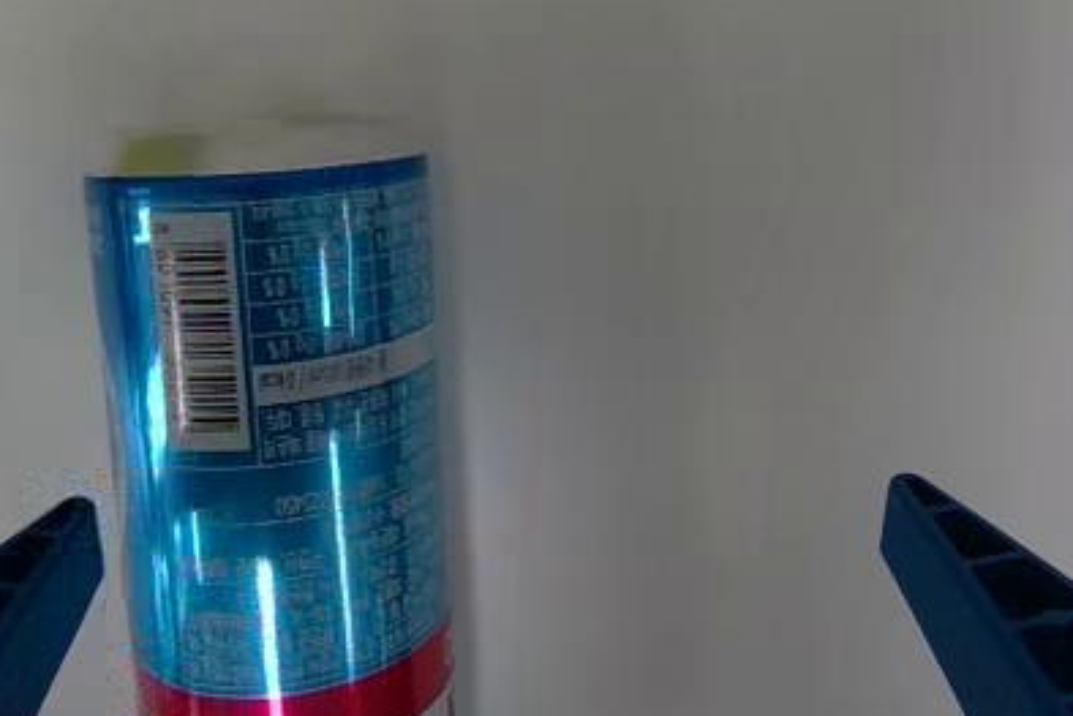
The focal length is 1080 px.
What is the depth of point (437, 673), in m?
0.168
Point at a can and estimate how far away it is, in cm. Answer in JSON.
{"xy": [284, 589], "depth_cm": 15.0}
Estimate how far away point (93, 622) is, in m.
0.205
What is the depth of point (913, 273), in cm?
19.5
